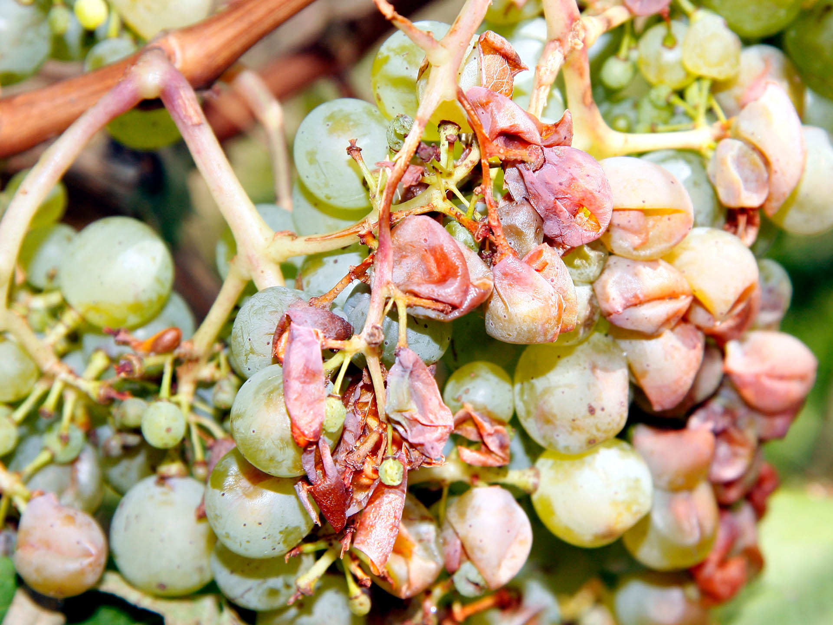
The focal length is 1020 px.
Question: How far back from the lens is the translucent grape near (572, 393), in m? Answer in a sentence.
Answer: The camera is separated from the translucent grape near (572, 393) by 0.131 meters.

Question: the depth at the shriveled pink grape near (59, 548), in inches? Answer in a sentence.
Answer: The shriveled pink grape near (59, 548) lies at roughly 5.5 inches from the camera.

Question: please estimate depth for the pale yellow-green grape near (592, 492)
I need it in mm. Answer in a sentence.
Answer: The pale yellow-green grape near (592, 492) lies at roughly 137 millimeters from the camera.

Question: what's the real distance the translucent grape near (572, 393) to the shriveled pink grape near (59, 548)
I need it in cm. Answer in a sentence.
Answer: The 3D distance between the translucent grape near (572, 393) and the shriveled pink grape near (59, 548) comes to 7.2 centimeters.

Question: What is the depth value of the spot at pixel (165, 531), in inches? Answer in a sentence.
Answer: The camera is separated from the spot at pixel (165, 531) by 5.4 inches.

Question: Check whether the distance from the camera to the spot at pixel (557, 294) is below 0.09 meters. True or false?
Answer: False

